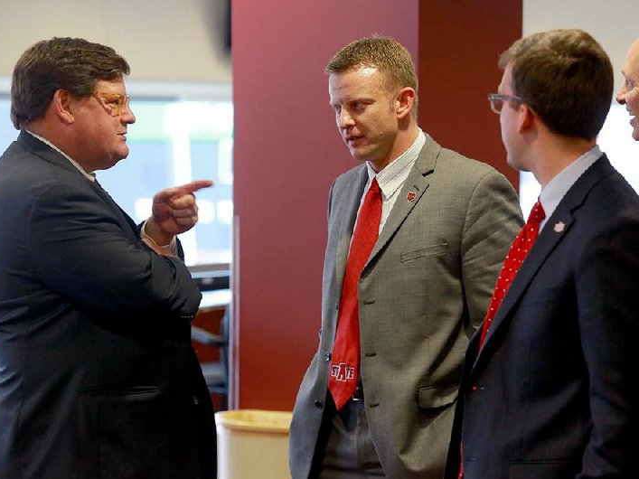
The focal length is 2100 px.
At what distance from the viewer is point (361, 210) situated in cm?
493

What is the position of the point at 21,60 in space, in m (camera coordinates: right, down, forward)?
(-0.70, -0.42, 4.93)

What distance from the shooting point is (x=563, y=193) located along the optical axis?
3.45 meters

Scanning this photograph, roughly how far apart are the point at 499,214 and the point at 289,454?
807 millimetres

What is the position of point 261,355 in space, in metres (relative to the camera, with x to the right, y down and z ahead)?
(-0.21, 0.41, 7.48)

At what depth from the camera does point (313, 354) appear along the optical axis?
7297 mm

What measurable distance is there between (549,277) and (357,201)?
5.83ft

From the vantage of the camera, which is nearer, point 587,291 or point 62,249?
point 587,291

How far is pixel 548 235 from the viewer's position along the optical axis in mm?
3382

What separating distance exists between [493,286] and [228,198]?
11827mm

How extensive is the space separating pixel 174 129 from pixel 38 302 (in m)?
11.4

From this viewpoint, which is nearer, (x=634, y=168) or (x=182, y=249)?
(x=182, y=249)

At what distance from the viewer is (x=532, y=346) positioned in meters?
3.31

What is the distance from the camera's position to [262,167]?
732 cm

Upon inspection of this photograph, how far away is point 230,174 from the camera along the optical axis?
16.3 metres

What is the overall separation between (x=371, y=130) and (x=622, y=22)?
10.4m

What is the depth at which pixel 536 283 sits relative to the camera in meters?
3.34

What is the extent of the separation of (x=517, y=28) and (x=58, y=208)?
2.75m

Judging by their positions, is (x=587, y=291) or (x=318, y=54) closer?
(x=587, y=291)

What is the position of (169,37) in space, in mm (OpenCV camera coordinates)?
(-1076, -1449, 15071)

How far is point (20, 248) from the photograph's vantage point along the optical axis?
464cm

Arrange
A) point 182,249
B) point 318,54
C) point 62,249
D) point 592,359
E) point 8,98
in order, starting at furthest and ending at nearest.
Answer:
point 8,98 > point 318,54 > point 182,249 > point 62,249 > point 592,359

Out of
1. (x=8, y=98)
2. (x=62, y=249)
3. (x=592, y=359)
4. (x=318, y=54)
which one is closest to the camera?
(x=592, y=359)
